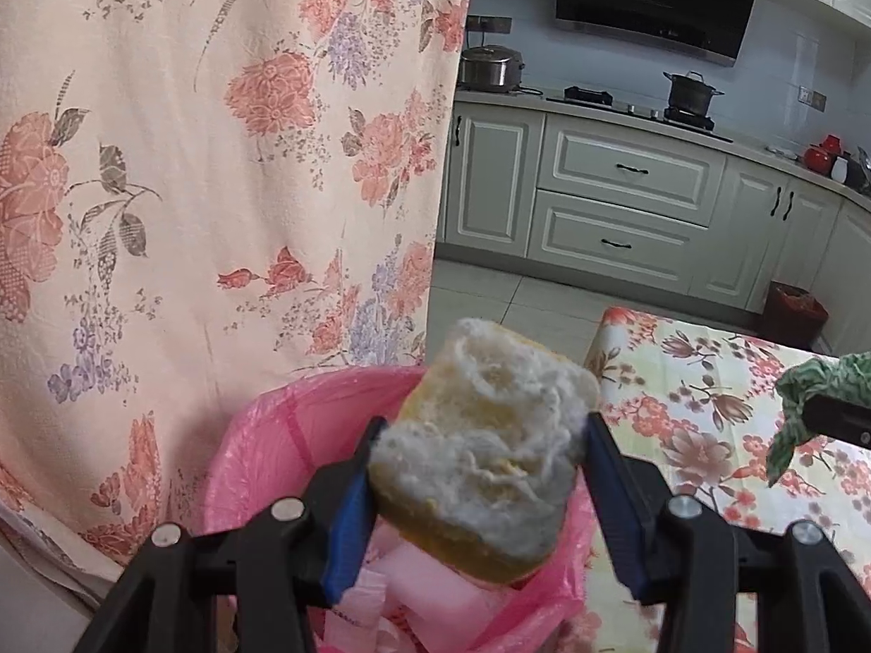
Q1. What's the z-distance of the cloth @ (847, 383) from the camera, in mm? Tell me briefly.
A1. Estimated at 161 millimetres.

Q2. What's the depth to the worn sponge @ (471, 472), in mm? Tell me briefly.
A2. The depth is 98 millimetres.

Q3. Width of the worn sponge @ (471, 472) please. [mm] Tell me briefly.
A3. I'd put it at 48 millimetres.

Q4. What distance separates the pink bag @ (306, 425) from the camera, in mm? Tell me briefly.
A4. Depth: 316 millimetres.

